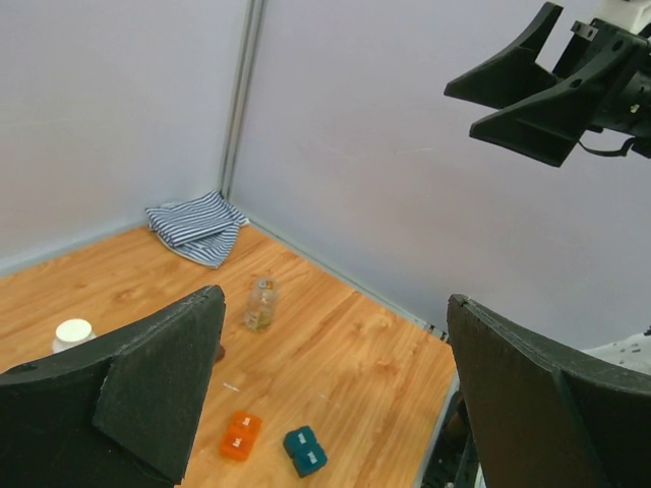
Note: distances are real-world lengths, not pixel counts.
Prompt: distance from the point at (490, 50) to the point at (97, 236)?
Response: 81.8 cm

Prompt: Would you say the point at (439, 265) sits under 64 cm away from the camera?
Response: No

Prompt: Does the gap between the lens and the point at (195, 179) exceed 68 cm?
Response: Yes

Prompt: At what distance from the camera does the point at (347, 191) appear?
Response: 92.7 cm

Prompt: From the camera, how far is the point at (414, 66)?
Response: 75.7 cm

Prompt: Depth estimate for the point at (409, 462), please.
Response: 58.8 cm

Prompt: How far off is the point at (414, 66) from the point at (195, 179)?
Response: 57.6 cm

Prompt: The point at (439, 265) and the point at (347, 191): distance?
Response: 27.0 cm

